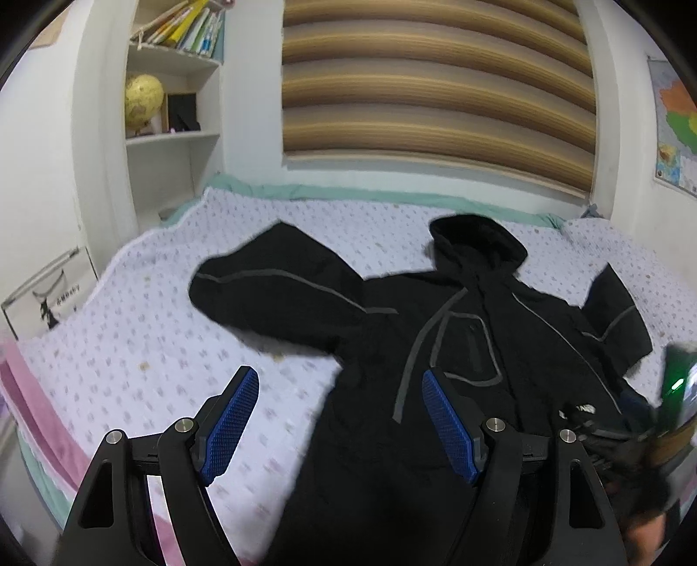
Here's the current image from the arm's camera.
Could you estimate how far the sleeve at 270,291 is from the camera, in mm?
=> Approximately 382 millimeters.
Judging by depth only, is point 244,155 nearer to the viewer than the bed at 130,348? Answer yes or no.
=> No.
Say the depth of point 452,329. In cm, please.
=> Approximately 40.8 centimeters.
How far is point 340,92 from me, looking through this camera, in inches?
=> Approximately 31.2 inches.
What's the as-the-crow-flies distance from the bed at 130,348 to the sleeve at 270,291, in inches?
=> Approximately 11.1 inches.
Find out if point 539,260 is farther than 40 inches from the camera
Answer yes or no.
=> No.
